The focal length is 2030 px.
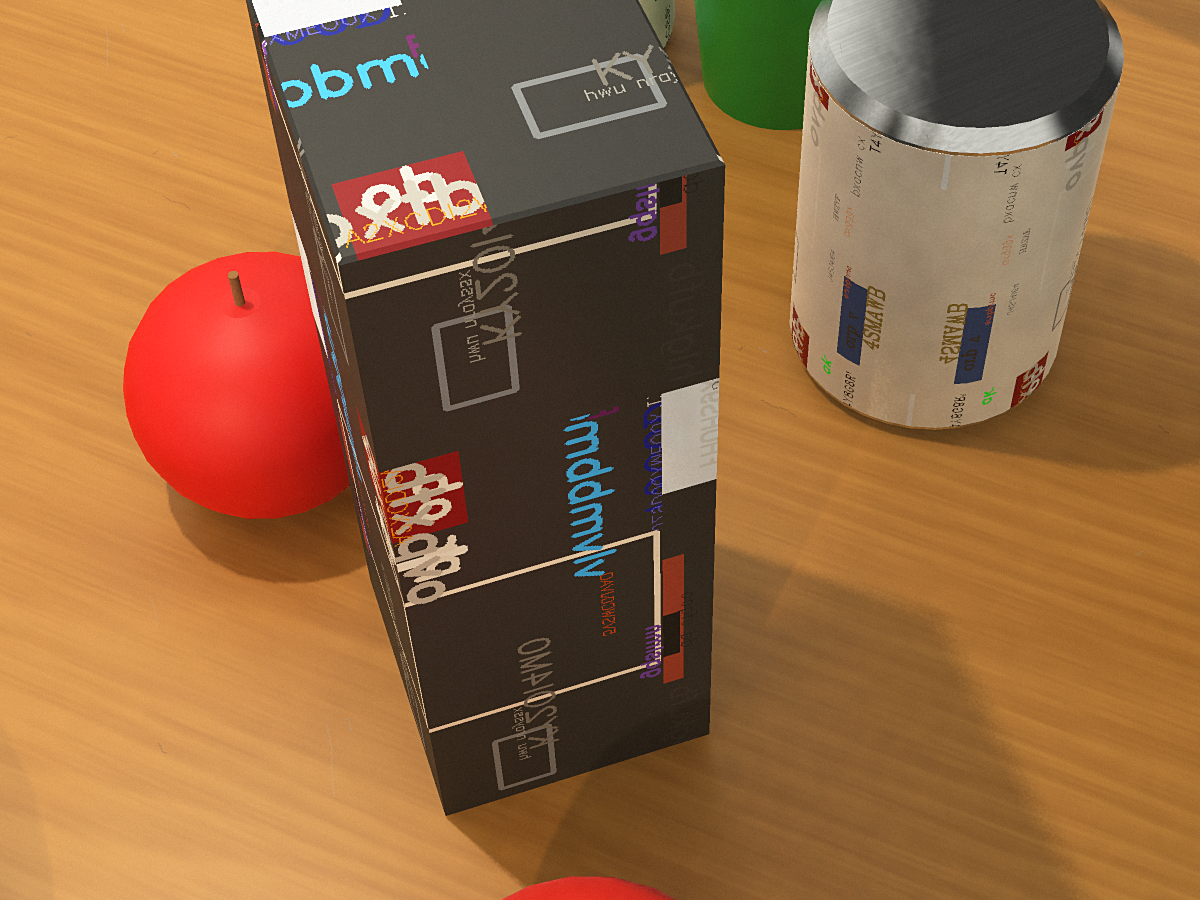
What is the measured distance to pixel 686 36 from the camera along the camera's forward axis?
64.3cm

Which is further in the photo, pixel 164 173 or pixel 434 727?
pixel 164 173

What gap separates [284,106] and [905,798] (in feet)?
0.755

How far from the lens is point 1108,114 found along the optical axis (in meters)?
0.474

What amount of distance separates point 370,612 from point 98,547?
0.076 meters

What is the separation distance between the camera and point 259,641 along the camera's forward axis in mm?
510

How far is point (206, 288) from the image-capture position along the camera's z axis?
1.639ft

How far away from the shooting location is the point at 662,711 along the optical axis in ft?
1.554

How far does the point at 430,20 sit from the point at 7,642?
0.231 m

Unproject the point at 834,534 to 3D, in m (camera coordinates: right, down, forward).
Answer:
(0.061, 0.022, 0.525)

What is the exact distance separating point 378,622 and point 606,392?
0.524 feet

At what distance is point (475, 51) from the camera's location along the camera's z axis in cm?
35.5

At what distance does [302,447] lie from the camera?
493 millimetres

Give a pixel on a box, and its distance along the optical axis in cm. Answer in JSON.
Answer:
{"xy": [515, 362], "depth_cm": 35.9}

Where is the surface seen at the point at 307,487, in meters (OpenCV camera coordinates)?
(-0.073, 0.009, 0.503)

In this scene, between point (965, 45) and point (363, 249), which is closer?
point (363, 249)

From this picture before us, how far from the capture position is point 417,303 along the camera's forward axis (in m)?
0.339

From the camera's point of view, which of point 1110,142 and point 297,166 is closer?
point 297,166
